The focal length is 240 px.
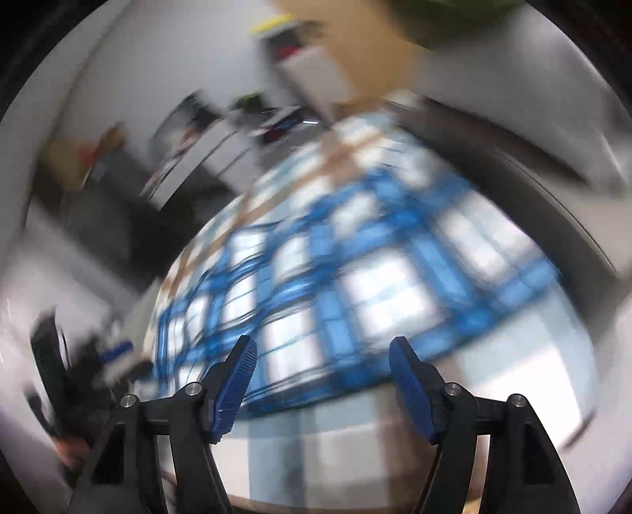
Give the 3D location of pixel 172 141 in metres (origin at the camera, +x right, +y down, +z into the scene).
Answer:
(-1.262, -1.106, 1.537)

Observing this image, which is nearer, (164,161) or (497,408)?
(497,408)

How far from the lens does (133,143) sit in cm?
157.6

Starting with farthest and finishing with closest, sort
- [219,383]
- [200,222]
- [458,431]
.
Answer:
1. [200,222]
2. [219,383]
3. [458,431]

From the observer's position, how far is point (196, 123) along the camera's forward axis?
1.384 metres

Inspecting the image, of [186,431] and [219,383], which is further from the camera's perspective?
[219,383]

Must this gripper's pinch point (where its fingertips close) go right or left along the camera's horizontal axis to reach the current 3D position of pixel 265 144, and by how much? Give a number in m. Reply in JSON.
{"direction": "left", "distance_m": 0.381}

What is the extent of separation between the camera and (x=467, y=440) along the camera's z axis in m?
0.049

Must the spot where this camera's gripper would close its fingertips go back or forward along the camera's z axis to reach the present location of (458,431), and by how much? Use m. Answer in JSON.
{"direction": "back", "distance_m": 0.076}

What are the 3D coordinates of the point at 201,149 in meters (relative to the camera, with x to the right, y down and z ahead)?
(-0.894, -0.912, 1.465)

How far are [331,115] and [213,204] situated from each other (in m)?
1.234

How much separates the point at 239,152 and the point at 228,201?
0.468 meters

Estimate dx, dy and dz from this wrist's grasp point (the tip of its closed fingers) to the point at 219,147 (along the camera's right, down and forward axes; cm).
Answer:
(-74.7, -94.9, 135.6)

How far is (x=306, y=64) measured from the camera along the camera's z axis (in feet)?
3.611

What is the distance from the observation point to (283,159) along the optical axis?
1.394 metres

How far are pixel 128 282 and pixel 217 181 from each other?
1727 millimetres

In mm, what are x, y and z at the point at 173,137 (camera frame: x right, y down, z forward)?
(-1262, -1142, 1535)

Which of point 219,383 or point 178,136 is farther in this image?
point 178,136

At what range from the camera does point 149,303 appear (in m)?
0.550

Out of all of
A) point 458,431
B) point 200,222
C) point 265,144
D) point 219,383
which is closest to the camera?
point 458,431

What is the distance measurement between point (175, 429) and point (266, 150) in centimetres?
161.1

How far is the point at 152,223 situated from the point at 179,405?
2.313 meters

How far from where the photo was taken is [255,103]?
1.480 metres

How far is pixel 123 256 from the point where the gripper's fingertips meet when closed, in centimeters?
282.1

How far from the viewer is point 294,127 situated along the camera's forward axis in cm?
127.9

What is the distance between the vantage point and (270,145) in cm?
138.5

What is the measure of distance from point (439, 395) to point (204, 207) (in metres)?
2.241
